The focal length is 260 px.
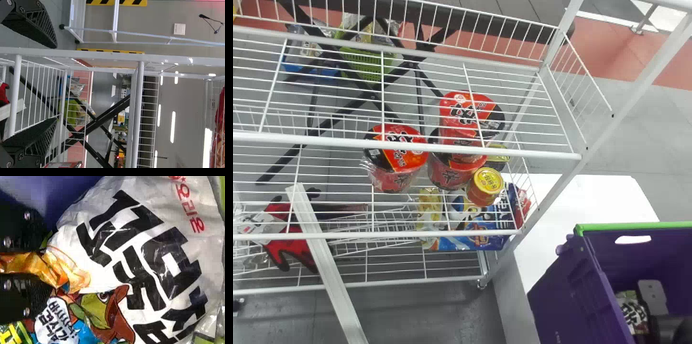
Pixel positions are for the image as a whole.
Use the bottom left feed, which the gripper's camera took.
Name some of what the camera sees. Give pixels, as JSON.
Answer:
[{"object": "crinkly snack bag", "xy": [156, 255]}]

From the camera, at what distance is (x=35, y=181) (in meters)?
0.195

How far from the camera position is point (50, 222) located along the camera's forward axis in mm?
202

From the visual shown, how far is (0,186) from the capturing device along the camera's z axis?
0.647 ft

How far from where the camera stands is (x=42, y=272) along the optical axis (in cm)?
14.0

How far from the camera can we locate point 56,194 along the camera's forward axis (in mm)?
196

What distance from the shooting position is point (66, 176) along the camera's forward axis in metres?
0.193

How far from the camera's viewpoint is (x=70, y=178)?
19.3 cm

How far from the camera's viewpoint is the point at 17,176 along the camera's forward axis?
195 millimetres
